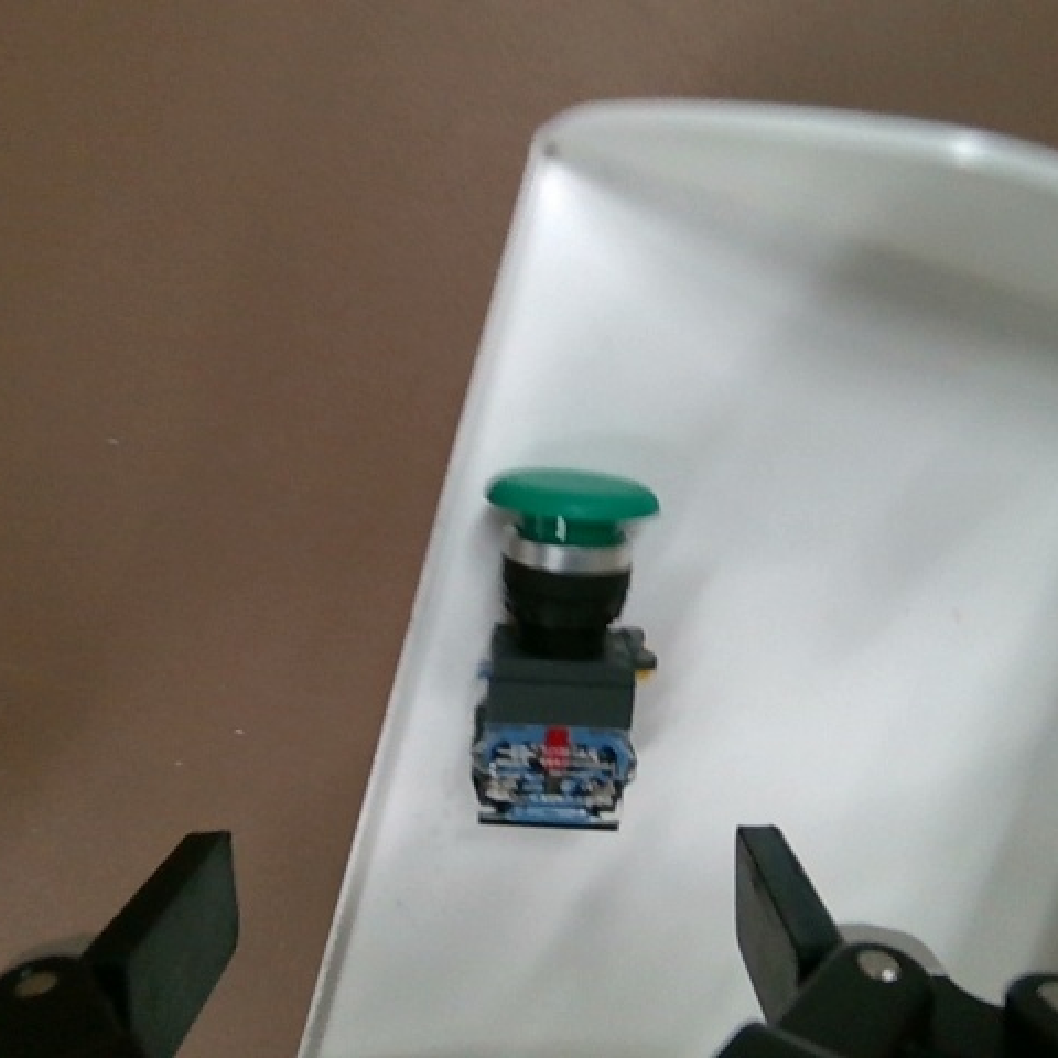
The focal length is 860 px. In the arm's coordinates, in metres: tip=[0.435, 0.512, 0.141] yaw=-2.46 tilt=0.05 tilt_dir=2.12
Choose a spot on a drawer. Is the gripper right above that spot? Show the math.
Drawer: at (889, 664)
Where the gripper would land: (495, 751)
Error right in the picture ≈ 0.103 m
Error up in the picture ≈ 0.013 m
Picture right, in the arm's axes = (cos(yaw), sin(yaw)) = (cos(-2.46), sin(-2.46)) = (-0.777, -0.630)
Picture up, in the arm's axes = (-sin(yaw), cos(yaw)) = (0.630, -0.777)
Move = error right × picture right + error up × picture up = 0.103 × (-0.777, -0.630) + 0.013 × (0.630, -0.777) = (-0.072, -0.075) m
Target = tip + move = (0.435, 0.512) + (-0.072, -0.075) = (0.363, 0.437) m
Length of the move = √((-0.072)² + (-0.075)²) = 0.104 m
Lined up (within 0.02 m)? 0.104 ≥ 0.02, so no
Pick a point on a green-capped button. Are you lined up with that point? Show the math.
Green-capped button: at (558, 664)
Where the gripper would land: (495, 751)
Error right in the picture ≈ 0.015 m
Error up in the picture ≈ 0.021 m
Picture right, in the arm's axes = (cos(yaw), sin(yaw)) = (cos(-2.46), sin(-2.46)) = (-0.777, -0.630)
Picture up, in the arm's axes = (-sin(yaw), cos(yaw)) = (0.630, -0.777)
Move = error right × picture right + error up × picture up = 0.015 × (-0.777, -0.630) + 0.021 × (0.630, -0.777) = (0.002, -0.026) m
Target = tip + move = (0.435, 0.512) + (0.002, -0.026) = (0.437, 0.486) m
Length of the move = √(0.002² + (-0.026)²) = 0.026 m
Lined up (within 0.02 m)? 0.026 ≥ 0.02, so no
